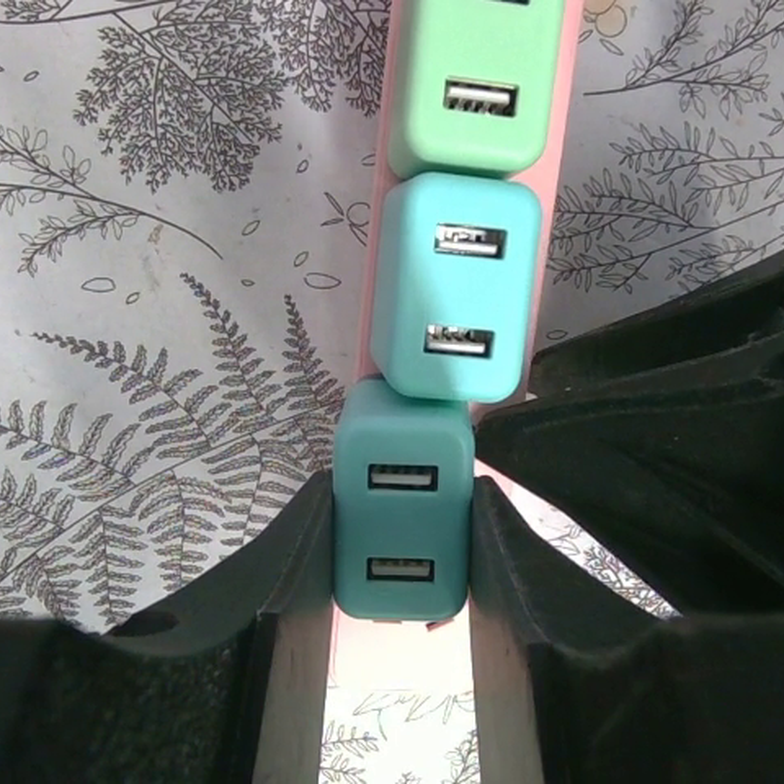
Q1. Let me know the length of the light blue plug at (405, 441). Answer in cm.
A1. 4.1 centimetres.

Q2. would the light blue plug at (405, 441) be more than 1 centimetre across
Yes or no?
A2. Yes.

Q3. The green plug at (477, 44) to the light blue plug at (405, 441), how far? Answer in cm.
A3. 6.8 centimetres.

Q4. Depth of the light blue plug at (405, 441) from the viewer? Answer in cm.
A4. 12.3 centimetres.

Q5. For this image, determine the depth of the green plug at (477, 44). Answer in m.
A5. 0.116 metres.

